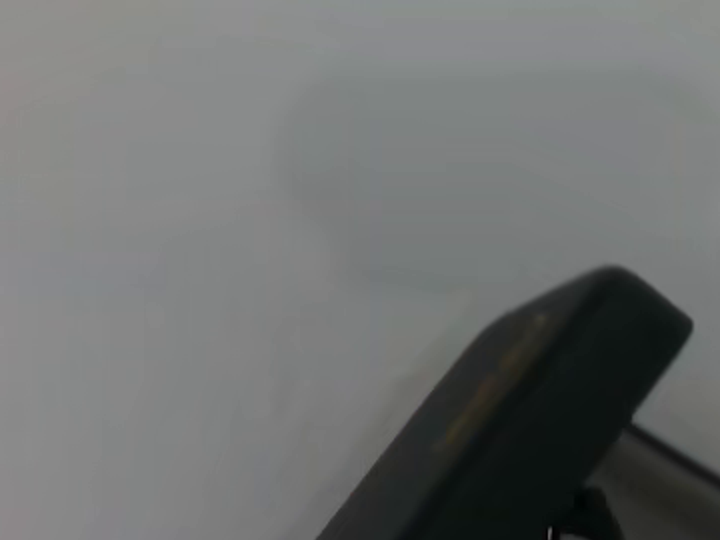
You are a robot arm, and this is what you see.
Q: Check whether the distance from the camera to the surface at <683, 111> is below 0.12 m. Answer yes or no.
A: No
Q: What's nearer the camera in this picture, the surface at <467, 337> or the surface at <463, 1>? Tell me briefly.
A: The surface at <467, 337>, I think.
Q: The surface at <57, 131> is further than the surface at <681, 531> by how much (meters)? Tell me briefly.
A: 0.067 m behind.
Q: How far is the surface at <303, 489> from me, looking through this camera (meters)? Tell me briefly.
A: 0.259 m or so.
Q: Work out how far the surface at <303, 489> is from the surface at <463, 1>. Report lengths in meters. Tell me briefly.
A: Best guess: 0.130 m.
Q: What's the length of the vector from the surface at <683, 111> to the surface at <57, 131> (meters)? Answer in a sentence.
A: I get 0.152 m.
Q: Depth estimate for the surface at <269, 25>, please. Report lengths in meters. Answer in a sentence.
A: The surface at <269, 25> sits about 0.314 m away.
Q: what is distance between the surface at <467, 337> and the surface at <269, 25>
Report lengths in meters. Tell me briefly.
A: 0.101 m
